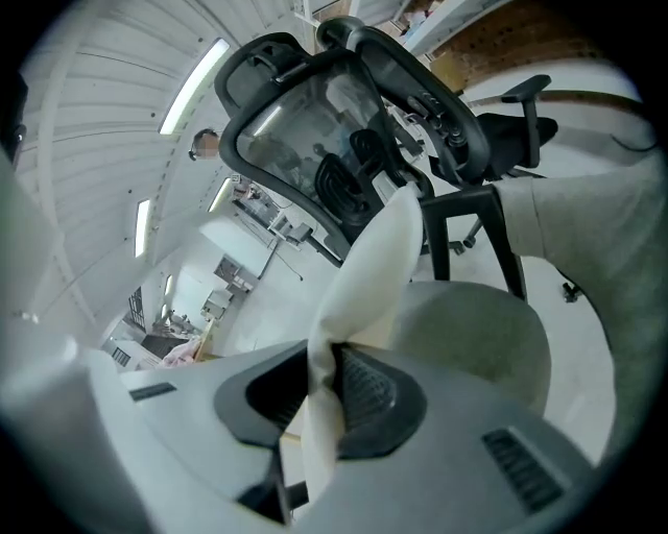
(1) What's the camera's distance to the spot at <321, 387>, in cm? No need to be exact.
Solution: 9 cm
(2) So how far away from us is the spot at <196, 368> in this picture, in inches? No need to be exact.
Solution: 2 in
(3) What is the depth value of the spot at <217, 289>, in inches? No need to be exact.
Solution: 163 in
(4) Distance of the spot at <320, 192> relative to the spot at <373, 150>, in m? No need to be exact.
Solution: 0.23 m
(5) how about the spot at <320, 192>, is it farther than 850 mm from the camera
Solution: Nope
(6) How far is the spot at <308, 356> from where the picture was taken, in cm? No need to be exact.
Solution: 9 cm
